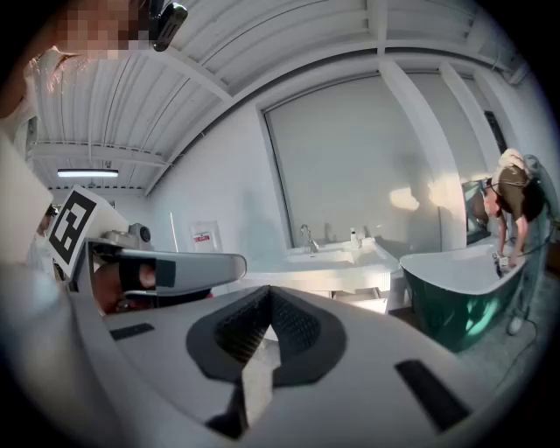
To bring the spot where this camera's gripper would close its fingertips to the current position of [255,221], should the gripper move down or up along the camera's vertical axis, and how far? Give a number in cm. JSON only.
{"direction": "up", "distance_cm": 8.3}

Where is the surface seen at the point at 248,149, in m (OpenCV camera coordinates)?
(-0.304, -0.806, 1.281)

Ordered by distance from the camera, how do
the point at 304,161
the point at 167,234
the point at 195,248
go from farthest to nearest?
the point at 167,234 > the point at 195,248 > the point at 304,161

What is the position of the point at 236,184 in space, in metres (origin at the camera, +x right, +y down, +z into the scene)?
(-0.436, -0.444, 1.378)

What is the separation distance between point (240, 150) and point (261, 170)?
39.7 centimetres

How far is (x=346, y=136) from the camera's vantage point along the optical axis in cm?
100.2

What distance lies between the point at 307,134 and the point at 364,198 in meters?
0.821

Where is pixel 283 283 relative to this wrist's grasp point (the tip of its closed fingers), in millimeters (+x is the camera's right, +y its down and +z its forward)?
(50, 291, 636)

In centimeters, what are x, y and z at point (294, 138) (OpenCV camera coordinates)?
(18.2, -88.2, 120.8)

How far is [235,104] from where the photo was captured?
1314 mm

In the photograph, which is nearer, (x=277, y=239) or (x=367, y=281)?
(x=367, y=281)

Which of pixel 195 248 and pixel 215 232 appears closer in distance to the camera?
pixel 195 248

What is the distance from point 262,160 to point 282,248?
879mm

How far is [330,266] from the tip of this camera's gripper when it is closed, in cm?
91.2

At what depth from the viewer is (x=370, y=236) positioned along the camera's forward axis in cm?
99.7

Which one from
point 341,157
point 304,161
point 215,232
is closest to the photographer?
point 341,157

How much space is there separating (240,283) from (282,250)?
488mm

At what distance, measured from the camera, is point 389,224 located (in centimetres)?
92.2

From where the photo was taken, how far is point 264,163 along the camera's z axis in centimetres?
121.4

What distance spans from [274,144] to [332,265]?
130.4cm

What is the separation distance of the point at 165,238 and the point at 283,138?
291.7 centimetres

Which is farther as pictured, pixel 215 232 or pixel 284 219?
pixel 215 232

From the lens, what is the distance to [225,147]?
1416 mm

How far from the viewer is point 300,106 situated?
1.142 metres

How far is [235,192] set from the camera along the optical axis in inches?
54.80

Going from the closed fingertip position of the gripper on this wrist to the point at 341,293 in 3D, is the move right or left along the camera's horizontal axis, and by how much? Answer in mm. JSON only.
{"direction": "right", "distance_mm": 411}

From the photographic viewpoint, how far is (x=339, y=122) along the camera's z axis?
39.68 inches
